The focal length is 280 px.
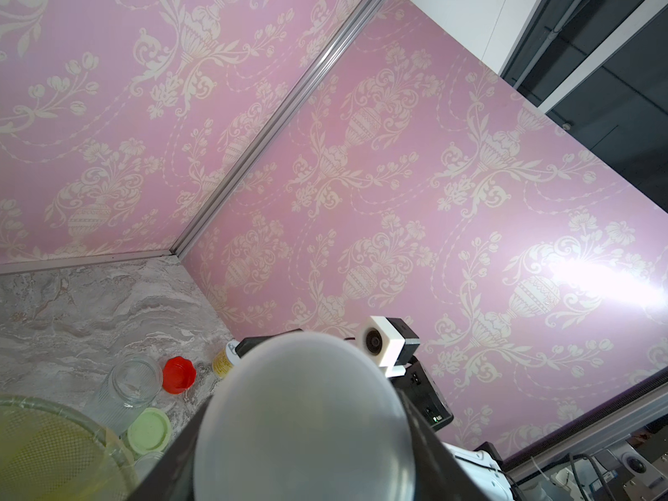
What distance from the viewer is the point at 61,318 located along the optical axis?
0.500 meters

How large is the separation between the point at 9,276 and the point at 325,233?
2.246ft

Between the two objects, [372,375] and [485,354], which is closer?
[372,375]

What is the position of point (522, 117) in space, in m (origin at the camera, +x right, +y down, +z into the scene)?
(0.416, -0.279, 0.669)

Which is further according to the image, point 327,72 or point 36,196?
point 327,72

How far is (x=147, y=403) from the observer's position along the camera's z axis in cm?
41.9

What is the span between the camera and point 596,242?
65.3 centimetres

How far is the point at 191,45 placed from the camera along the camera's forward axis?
47.6 centimetres

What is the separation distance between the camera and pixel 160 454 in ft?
1.594

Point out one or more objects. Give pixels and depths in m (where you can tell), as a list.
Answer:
- translucent lid (303, 416)
- empty lidless jar (133, 381): 0.417 m
- red lid (179, 374): 0.599 m

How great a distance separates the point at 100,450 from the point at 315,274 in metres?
0.613

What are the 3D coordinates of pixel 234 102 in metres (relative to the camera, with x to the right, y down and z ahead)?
(-0.240, -0.332, 0.645)

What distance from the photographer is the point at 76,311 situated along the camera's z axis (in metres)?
0.531

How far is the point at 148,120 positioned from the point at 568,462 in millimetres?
1101

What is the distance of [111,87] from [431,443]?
0.605m

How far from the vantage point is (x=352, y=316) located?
79.9cm

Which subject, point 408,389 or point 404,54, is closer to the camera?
point 408,389

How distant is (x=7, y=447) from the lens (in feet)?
0.710
